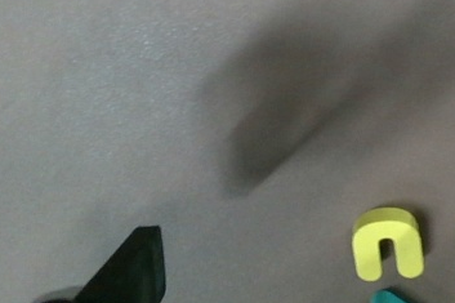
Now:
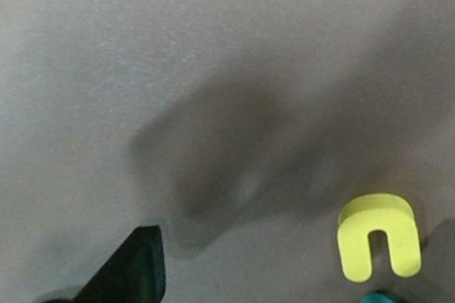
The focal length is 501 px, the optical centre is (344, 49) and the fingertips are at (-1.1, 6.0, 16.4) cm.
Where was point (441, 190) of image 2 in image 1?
[441, 205]
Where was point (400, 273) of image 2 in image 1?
[405, 275]
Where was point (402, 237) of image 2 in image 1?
[407, 245]
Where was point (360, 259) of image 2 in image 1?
[371, 262]
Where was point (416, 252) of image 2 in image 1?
[420, 257]
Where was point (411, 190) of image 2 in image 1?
[416, 204]
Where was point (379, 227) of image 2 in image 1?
[388, 236]
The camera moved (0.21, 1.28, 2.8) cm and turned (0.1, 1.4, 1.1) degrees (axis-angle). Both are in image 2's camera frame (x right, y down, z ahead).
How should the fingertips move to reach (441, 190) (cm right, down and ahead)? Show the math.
Same point in image 1: (441, 205)
Lens distortion: small, but the shift is too small to rely on once the turn is undone
Depth ~ 14.8 cm
Right of the camera = (x - centre x) * depth / focal length = (441 - 344) * 14.8 / 501 = 2.9 cm
Down from the camera = (y - centre y) * depth / focal length = (190 - 49) * 14.8 / 501 = 4.2 cm
From the fingertips = (right, down, depth) - fingertips = (2.9, 4.2, 14.8) - (-1.1, 6.0, 16.4) = (4.0, -1.8, -1.6) cm
Between the fingers? no
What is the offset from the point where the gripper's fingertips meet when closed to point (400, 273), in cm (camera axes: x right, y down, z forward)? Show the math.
Same point in image 1: (405, 275)
Lens distortion: small
With the camera's turn undone = (405, 275) rotated by (-0.1, -1.4, -1.1) degrees = (397, 274)
Parallax in x = 397 - 400 = -3 px, too small to triangulate
Depth ~ 14.7 cm
Right of the camera = (x - centre x) * depth / focal length = (400 - 344) * 14.7 / 501 = 1.6 cm
Down from the camera = (y - centre y) * depth / focal length = (273 - 49) * 14.7 / 501 = 6.6 cm
From the fingertips = (right, down, depth) - fingertips = (1.6, 6.6, 14.7) - (-1.1, 6.0, 16.4) = (2.7, 0.6, -1.7) cm
Between the fingers? maybe
